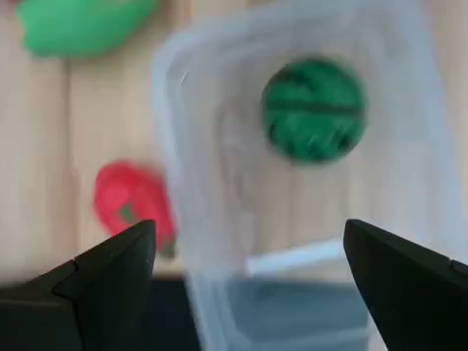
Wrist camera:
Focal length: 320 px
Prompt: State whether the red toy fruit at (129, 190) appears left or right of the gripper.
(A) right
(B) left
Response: B

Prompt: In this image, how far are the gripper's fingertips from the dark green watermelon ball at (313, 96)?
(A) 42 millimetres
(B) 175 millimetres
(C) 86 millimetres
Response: C

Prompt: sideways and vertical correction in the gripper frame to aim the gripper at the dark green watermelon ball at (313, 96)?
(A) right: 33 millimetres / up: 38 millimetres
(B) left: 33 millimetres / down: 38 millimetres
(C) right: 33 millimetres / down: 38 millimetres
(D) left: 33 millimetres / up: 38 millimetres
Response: A

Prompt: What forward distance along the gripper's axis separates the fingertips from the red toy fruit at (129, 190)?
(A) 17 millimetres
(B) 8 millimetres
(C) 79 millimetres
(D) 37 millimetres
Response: C

